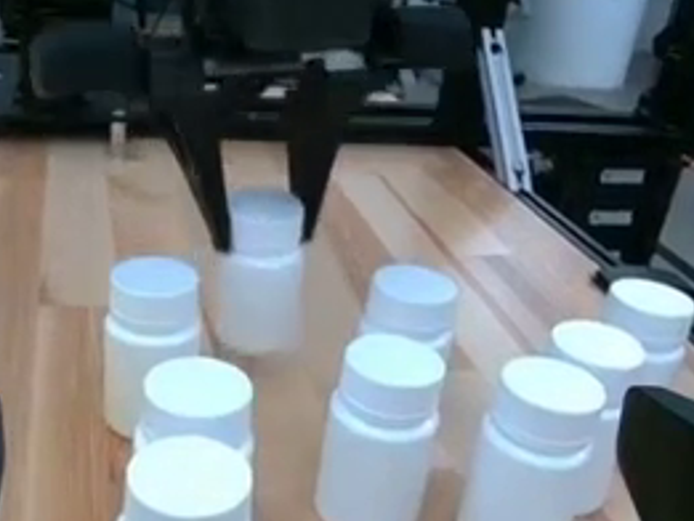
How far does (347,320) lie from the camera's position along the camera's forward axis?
47.9 centimetres

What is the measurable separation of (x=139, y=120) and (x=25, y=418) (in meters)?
0.409

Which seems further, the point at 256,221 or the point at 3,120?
the point at 3,120

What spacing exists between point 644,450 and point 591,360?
23.3cm

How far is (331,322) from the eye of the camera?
47.3 cm

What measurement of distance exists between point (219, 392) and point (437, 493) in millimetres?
126

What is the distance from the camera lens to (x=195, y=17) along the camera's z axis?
13.18 inches

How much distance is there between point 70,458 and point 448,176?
46.4 centimetres

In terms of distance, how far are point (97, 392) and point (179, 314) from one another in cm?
7.5

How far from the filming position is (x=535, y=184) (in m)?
0.820

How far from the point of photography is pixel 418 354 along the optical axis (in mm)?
312

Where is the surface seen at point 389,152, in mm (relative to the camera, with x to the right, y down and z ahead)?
(34, -94, 765)

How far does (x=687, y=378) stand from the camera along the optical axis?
1.562ft

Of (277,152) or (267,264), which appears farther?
(277,152)

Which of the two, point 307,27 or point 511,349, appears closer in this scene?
point 307,27

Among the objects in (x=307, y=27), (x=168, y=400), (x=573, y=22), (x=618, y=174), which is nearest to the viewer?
(x=168, y=400)

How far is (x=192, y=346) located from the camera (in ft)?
1.149

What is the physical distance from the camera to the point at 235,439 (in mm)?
268

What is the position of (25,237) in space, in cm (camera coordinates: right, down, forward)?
(-20.2, -1.4, 51.9)

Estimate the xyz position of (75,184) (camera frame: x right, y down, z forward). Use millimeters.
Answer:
(-198, -55, 609)

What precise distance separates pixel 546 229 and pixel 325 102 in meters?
0.318

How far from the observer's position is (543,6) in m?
4.037

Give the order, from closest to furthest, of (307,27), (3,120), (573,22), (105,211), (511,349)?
(307,27) → (511,349) → (105,211) → (3,120) → (573,22)
